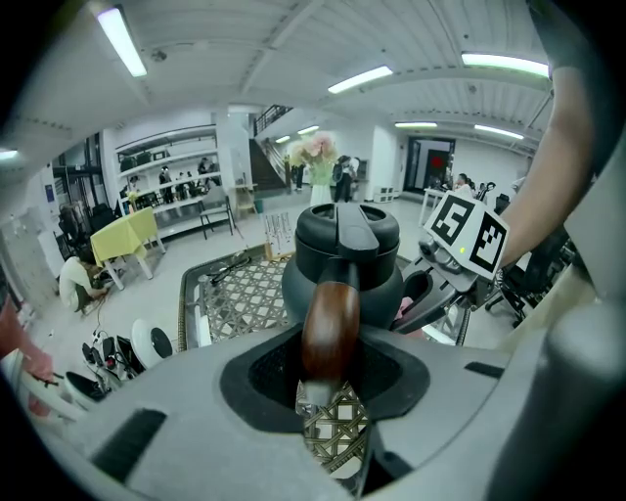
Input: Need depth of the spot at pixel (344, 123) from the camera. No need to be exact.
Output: Around 137 inches.
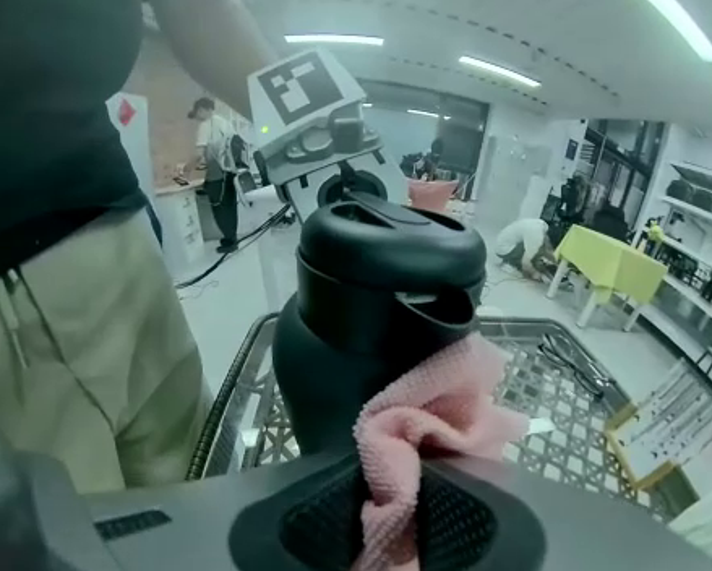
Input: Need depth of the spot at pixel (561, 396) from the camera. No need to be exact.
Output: Around 11 inches.
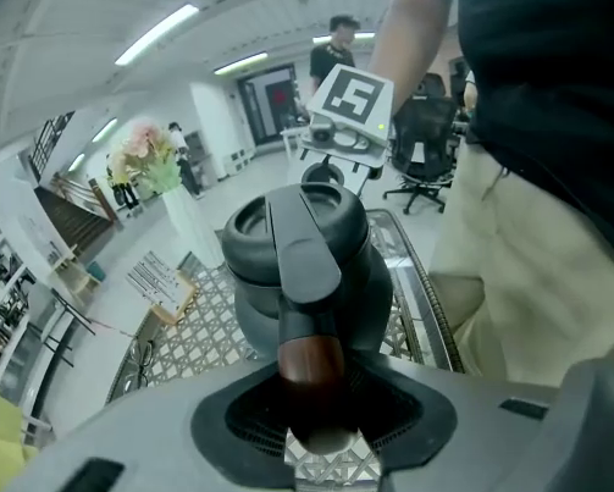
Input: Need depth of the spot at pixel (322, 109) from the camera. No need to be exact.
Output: Around 7 inches.
